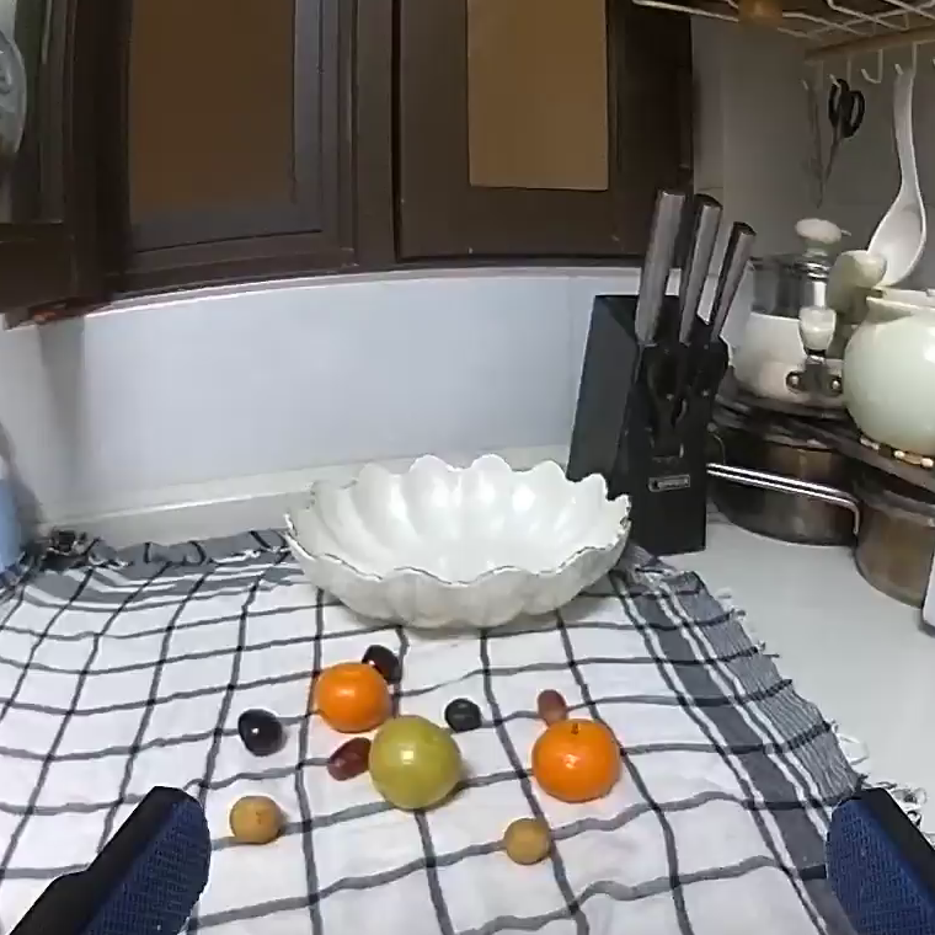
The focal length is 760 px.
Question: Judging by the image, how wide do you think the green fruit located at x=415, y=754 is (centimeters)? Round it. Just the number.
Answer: 5

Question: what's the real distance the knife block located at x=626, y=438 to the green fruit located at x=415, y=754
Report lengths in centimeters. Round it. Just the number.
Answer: 38

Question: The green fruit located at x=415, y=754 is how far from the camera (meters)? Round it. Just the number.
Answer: 0.37

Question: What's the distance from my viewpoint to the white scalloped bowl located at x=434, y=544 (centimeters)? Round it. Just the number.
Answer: 70

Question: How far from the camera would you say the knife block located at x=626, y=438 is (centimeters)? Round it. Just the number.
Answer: 66

